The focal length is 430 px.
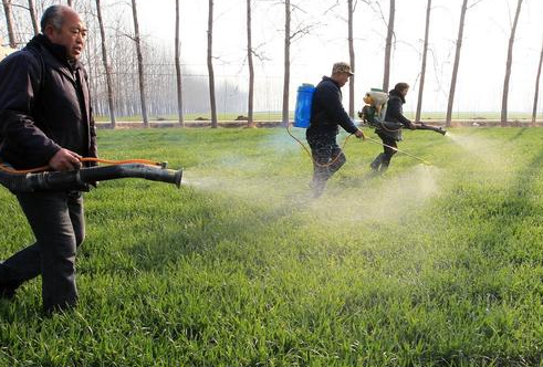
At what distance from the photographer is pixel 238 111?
70461mm

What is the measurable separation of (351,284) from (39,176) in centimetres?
225

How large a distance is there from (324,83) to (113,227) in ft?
11.3

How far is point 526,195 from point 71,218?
6068 millimetres

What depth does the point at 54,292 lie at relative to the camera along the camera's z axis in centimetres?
258

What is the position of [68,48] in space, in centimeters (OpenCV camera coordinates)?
(-125, -83, 254)

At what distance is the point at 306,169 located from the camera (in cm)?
863

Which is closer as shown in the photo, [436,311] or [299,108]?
[436,311]

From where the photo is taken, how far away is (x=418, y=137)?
16.8 m

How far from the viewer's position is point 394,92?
825 cm

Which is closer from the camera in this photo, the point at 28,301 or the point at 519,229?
the point at 28,301

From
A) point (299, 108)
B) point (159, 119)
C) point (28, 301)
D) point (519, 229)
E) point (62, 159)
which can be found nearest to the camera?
point (62, 159)

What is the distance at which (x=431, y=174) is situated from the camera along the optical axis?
8.18 meters

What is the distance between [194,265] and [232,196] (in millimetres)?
3032

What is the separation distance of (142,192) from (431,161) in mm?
6567

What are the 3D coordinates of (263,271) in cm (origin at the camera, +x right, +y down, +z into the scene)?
(-7, 72, 349)

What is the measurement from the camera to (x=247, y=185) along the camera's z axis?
734cm

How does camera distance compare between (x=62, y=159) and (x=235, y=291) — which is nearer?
(x=62, y=159)

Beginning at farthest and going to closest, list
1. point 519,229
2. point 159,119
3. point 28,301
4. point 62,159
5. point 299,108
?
point 159,119 → point 299,108 → point 519,229 → point 28,301 → point 62,159

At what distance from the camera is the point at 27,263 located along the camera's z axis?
2707mm

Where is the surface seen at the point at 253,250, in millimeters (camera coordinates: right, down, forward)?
(-167, 618, 3920)

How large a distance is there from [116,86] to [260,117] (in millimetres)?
15433

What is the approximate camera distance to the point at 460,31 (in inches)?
917
